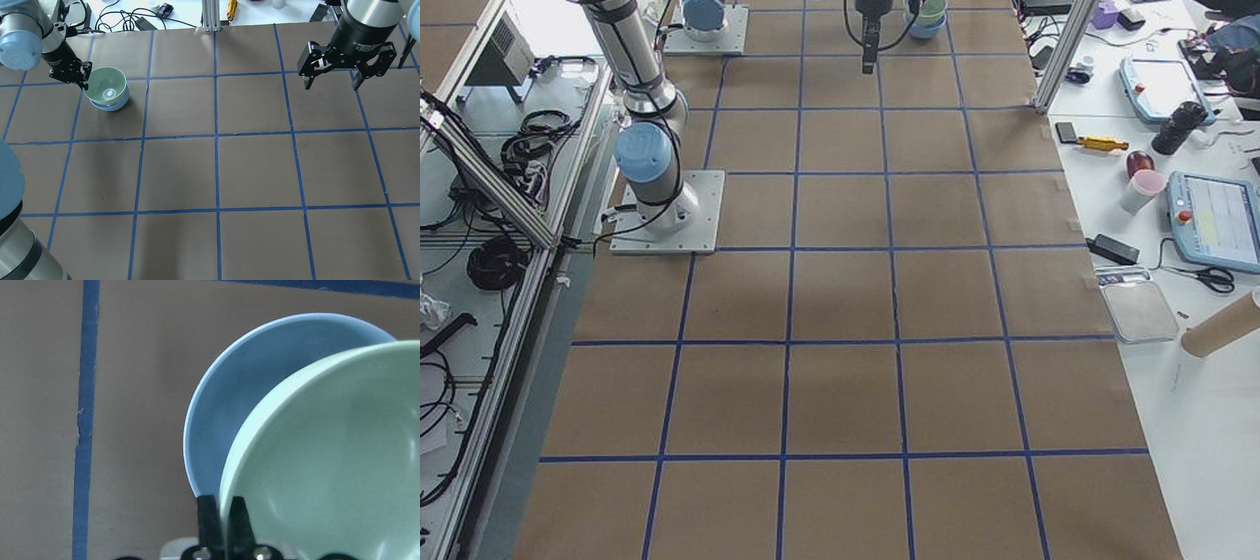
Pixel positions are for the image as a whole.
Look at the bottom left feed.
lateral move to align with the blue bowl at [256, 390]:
1.1 inches to the right.
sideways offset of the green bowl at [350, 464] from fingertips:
2.5 inches to the right.
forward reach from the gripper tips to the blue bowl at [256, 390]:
3.5 inches.
